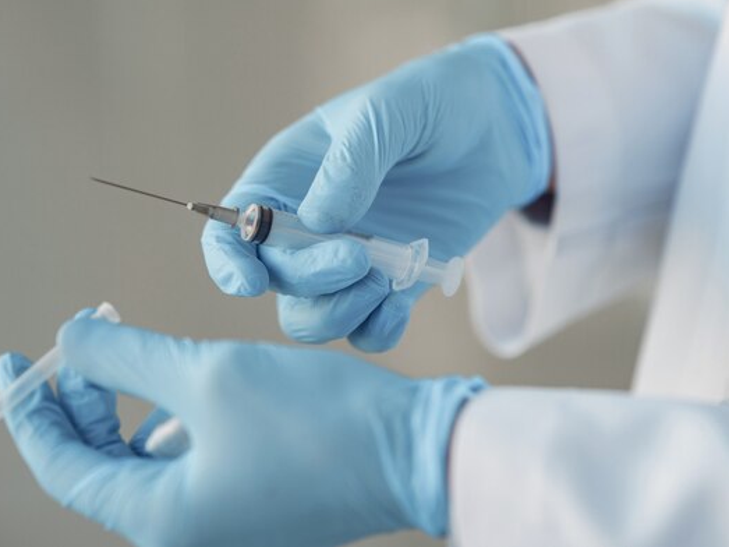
Q1. Compute the depth of the blue latex glove at pixel (389, 187) in camera coordinates.
A1. 56.2 cm from the camera.

Q2. Compute the depth of the point at (48, 169) in camera coordinates.
A2. 57.0 cm from the camera.

Q3. Compute the depth of the syringe barrel at pixel (375, 247) in camera coordinates.
A3. 48.7 cm from the camera.

Q4. Compute the depth of the syringe needle at pixel (190, 205) in camera coordinates.
A4. 46.0 cm from the camera.

